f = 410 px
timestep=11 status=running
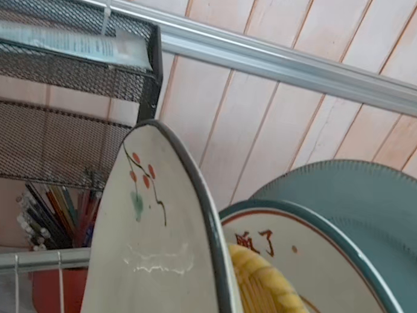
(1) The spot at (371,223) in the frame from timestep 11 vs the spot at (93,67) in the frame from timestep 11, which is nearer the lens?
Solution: spot at (371,223) in the frame from timestep 11
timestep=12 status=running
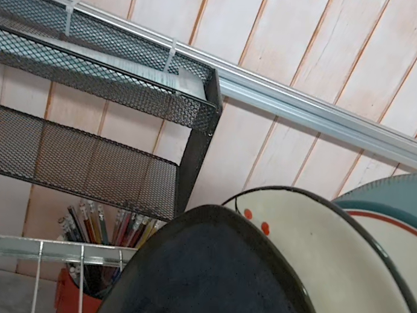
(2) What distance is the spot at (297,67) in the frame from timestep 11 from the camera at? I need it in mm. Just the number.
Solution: 497
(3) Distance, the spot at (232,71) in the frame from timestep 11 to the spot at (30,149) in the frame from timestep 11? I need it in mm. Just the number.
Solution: 286
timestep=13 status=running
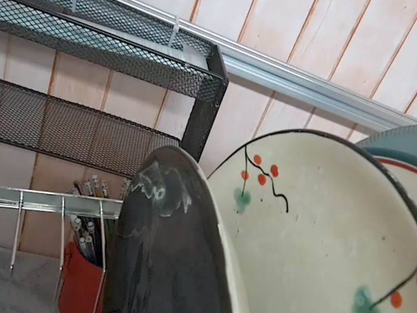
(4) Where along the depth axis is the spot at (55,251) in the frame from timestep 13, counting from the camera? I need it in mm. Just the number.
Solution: 651
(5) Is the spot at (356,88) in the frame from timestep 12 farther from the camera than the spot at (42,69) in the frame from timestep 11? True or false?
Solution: true
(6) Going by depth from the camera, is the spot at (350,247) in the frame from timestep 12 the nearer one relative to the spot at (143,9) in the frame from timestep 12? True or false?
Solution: true
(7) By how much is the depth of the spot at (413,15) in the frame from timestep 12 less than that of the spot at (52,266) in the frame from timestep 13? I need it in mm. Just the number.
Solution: 141
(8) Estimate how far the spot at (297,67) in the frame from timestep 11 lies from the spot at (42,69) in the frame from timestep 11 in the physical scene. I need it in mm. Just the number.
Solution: 289
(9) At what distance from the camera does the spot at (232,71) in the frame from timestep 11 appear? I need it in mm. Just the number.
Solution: 538
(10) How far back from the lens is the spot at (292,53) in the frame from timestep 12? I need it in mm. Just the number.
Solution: 510
